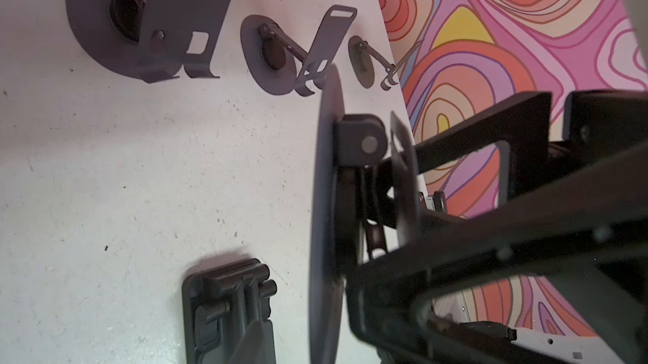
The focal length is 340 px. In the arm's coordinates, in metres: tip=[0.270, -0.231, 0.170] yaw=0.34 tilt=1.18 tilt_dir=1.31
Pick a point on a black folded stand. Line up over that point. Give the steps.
Black folded stand: pixel (229, 333)
Spot straight below the gripper: (312, 338)
Error right in the picture ≈ 0.092 m, ignoring height (the point only appears left of the landing spot because of the viewpoint)
Error up in the picture ≈ -0.009 m
Picture right, in the arm's axes = (cos(yaw), sin(yaw)) = (cos(0.34), sin(0.34)) = (0.943, 0.333)
Picture up, in the arm's axes = (-sin(yaw), cos(yaw)) = (-0.333, 0.943)
Move = error right · picture right + error up · picture up = 0.092 · (0.943, 0.333) + (-0.009) · (-0.333, 0.943) = (0.090, 0.022) m
New position = tip + move = (0.270, -0.231) + (0.090, 0.022) = (0.360, -0.209) m
Length of the move = √(0.090² + 0.022²) = 0.093 m
Lined up already (within 0.02 m)? 0.093 ≥ 0.02, so no
